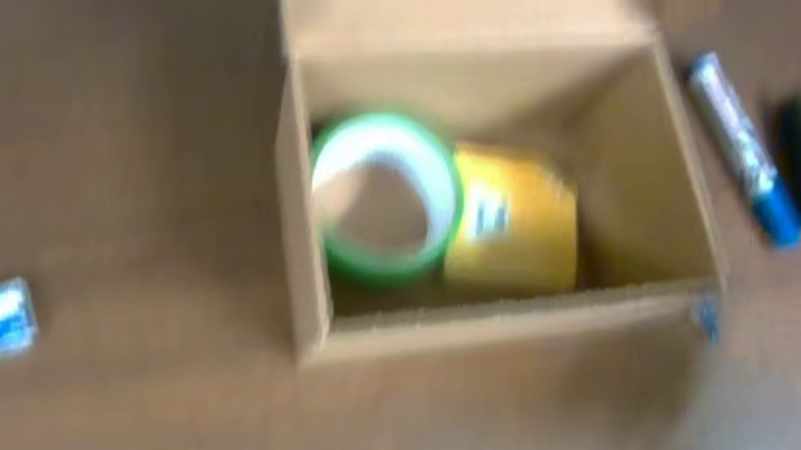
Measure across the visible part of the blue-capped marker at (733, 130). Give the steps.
Real span ≈ 13.9 cm
Edge pixels: (696, 60), (794, 245)
Apparent span = √((794 - 696)² + (245 - 60)²) = 209 px
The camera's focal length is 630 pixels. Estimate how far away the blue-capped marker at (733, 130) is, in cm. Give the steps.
Distance from the camera = focal length × real span / apparent span = 630 × 13.9 / 209 = 41.9 cm
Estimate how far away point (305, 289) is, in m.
0.306
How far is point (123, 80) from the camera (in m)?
0.390
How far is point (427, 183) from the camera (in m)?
0.370
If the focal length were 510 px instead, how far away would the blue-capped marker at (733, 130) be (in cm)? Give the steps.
Distance from the camera = focal length × real span / apparent span = 510 × 13.9 / 209 = 33.9 cm
